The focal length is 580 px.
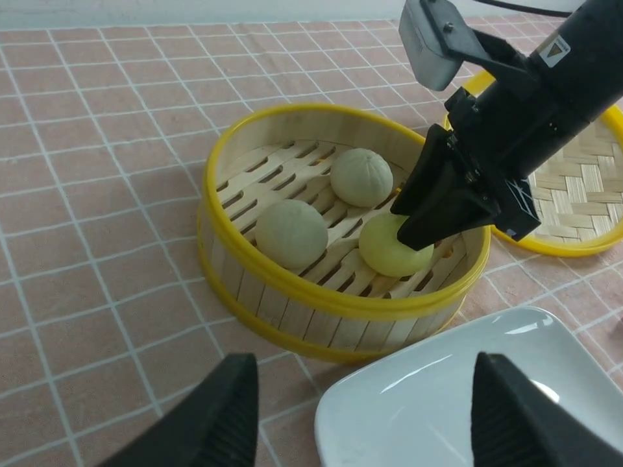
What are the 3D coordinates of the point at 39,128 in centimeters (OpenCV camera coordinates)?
(-21.7, -8.4, 48.5)

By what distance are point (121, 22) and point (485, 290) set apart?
1.564 feet

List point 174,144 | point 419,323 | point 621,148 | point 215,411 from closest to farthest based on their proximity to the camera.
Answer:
point 215,411
point 419,323
point 174,144
point 621,148

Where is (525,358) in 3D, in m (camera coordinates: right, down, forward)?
(0.159, 0.093, 0.426)

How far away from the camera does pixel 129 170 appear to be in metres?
0.47

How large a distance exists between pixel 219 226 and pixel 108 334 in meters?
0.10

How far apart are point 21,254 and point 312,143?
9.58 inches

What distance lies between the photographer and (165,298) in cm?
39.9

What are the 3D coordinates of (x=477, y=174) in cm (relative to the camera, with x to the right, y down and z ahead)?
(10.4, -3.7, 36.2)

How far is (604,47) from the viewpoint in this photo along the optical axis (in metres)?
0.30

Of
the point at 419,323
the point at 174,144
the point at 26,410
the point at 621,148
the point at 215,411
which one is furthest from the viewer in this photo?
the point at 621,148

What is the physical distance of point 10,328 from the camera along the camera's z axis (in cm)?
36.0

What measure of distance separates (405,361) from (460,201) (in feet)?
0.37

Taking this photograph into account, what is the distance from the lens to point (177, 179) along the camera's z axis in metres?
0.48

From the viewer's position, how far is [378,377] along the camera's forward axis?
1.216 ft

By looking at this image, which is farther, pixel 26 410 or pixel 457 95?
pixel 457 95

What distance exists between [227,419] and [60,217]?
0.37 meters

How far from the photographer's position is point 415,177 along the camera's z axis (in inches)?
16.36

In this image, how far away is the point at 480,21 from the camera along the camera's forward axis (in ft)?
2.86

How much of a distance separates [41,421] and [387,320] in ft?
0.67

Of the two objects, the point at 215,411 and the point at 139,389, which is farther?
the point at 139,389

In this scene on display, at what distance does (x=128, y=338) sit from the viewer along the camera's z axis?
1.222 ft

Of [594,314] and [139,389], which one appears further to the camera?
[594,314]
